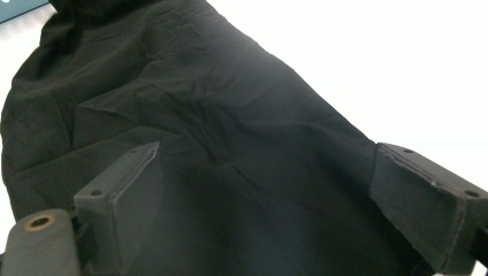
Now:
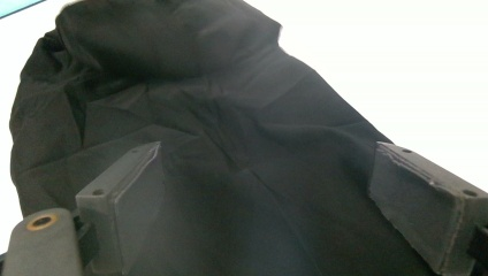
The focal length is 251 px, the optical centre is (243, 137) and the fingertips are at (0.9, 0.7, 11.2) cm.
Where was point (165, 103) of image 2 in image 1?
[152, 105]
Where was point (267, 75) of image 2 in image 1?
[248, 75]
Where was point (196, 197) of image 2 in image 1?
[180, 192]
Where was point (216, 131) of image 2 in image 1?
[200, 129]
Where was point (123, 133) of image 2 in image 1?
[112, 134]
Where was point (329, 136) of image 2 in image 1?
[306, 130]
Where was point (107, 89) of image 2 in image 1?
[96, 93]
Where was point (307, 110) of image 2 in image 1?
[285, 108]
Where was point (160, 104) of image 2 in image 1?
[146, 106]
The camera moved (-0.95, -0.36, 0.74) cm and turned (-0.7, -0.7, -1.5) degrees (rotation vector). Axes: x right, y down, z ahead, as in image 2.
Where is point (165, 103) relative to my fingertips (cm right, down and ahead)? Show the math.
In image 1: (152, 105)
Lens distortion: small
With the camera's turn undone = (152, 105) rotated by (0.7, 0.7, 1.5) degrees = (156, 100)
Parallax in x = 156 - 165 = -9 px, too small to triangulate
Estimated depth ≈ 17.5 cm
Right of the camera = (x - centre x) · depth / focal length = (165 - 243) · 17.5 / 251 = -5.4 cm
Down from the camera = (y - centre y) · depth / focal length = (103 - 137) · 17.5 / 251 = -2.4 cm
Offset = (right, down, depth) - fingertips = (-5.4, -2.4, 17.5) - (0.9, 0.7, 11.2) = (-6.3, -3.1, 6.3) cm
Between the fingers? no
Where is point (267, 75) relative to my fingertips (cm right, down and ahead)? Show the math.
In image 1: (248, 75)
Lens distortion: small
With the camera's turn undone = (248, 75) rotated by (0.7, 0.7, 1.5) degrees = (253, 72)
Parallax in x = 253 - 267 = -14 px
Pixels from centre = 253 - 243 = 10 px
Depth = (focal length · move right - pixels from centre · move ahead) / parallax = (251 · (-0.95) - 10 · 0.74) / (-14) = (-238.45 - 7.4) / (-14) = -245.85 / (-14) = 17.6 cm
Right of the camera = (x - centre x) · depth / focal length = (267 - 243) · 17.6 / 251 = 1.7 cm
Down from the camera = (y - centre y) · depth / focal length = (75 - 137) · 17.6 / 251 = -4.3 cm
Offset = (right, down, depth) - fingertips = (1.7, -4.3, 17.6) - (0.9, 0.7, 11.2) = (0.8, -5.0, 6.4) cm
Between the fingers? no
